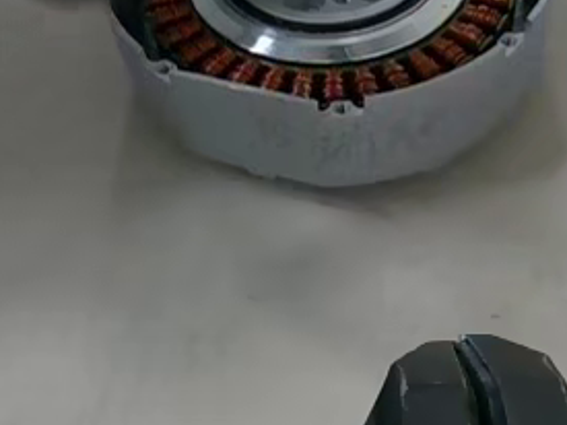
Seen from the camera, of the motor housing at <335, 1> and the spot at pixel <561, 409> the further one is the motor housing at <335, 1>.
